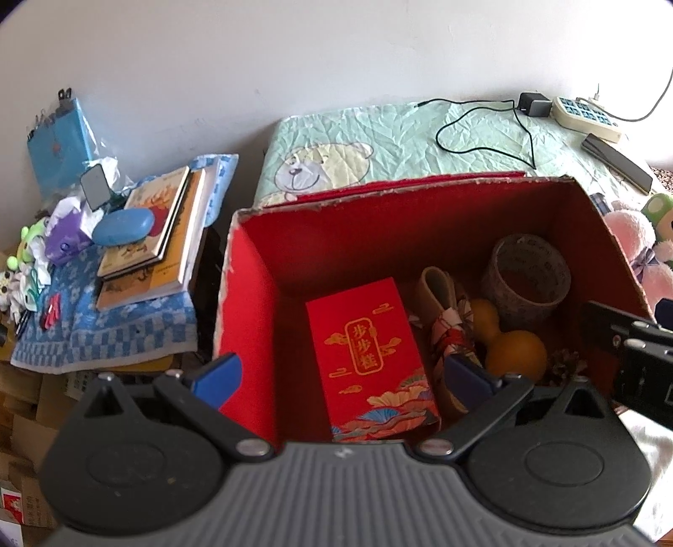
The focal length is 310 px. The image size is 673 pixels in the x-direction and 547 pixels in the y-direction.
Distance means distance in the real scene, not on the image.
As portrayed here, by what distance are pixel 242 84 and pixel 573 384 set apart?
639mm

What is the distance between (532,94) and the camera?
1.525 ft

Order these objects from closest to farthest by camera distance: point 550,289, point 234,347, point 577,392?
point 577,392 < point 234,347 < point 550,289

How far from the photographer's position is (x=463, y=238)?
27.0cm

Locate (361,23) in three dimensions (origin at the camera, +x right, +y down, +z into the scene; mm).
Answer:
(24, -442, 407)

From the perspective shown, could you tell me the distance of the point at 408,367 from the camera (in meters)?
0.230

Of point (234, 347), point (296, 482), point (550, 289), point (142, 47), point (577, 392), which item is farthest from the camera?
point (142, 47)

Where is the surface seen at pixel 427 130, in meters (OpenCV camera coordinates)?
(0.136, -0.253, 0.479)

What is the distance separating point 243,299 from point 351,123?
0.428m

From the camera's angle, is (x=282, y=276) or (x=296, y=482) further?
(x=282, y=276)

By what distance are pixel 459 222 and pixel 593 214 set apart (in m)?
0.120

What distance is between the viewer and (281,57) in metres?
0.456

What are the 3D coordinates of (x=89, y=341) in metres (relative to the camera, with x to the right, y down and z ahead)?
(-0.385, 0.092, 0.344)

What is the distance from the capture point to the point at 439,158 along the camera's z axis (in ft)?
1.422

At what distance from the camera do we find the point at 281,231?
9.67 inches

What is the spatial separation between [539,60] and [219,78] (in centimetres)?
64.1

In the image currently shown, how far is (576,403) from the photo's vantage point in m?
0.072

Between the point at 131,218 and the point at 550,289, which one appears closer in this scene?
the point at 550,289

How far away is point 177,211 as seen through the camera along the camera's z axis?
44.4cm

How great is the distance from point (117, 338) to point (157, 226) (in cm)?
17.7

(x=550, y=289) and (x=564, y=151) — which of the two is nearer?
(x=550, y=289)

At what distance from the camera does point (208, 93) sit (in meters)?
0.492

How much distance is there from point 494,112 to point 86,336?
2.651 feet
